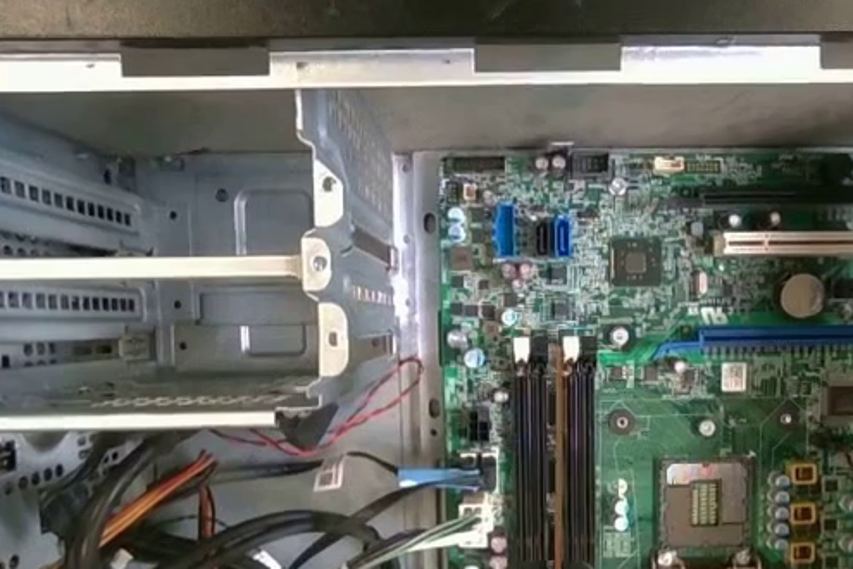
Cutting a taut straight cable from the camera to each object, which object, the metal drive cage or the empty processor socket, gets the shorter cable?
The metal drive cage
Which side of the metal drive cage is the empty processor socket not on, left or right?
Left
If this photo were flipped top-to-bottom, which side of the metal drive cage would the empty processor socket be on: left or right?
Right
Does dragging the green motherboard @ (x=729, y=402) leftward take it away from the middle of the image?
No
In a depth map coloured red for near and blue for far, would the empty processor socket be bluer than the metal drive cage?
Yes
